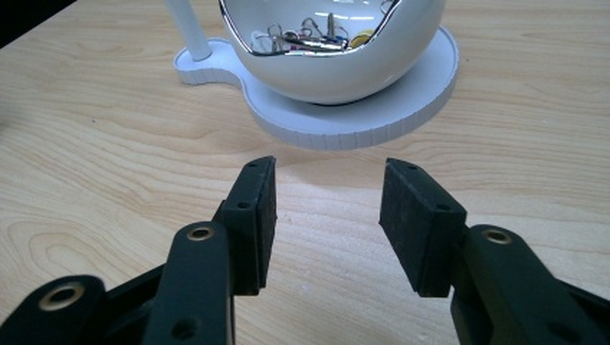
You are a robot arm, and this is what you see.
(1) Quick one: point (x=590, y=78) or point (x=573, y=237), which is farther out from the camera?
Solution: point (x=590, y=78)
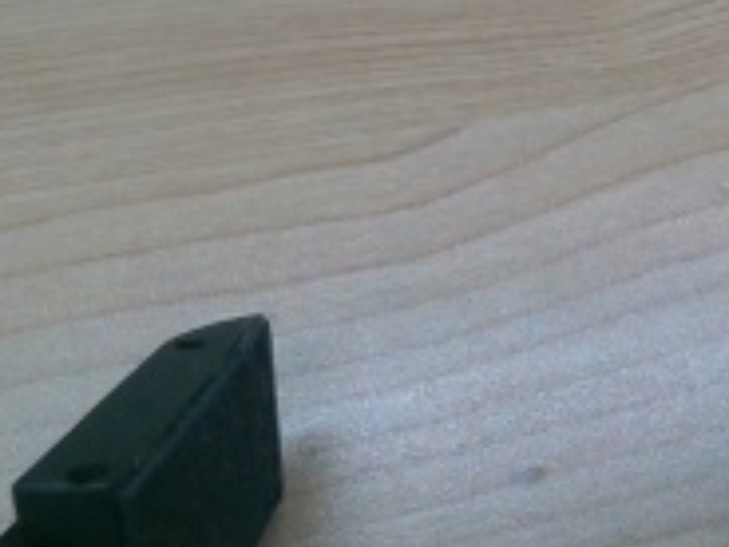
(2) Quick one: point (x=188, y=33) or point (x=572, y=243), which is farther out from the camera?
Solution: point (x=188, y=33)
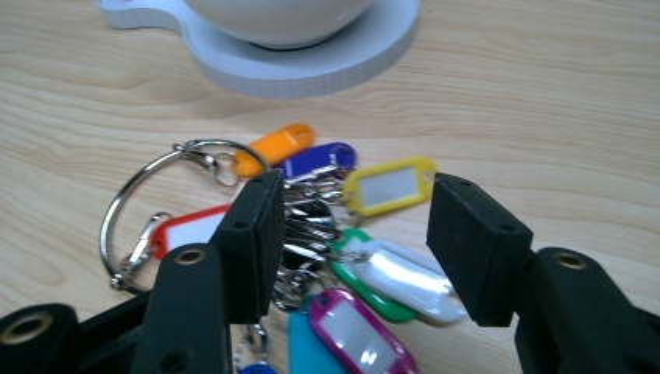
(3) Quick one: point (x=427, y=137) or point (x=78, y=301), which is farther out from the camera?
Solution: point (x=427, y=137)
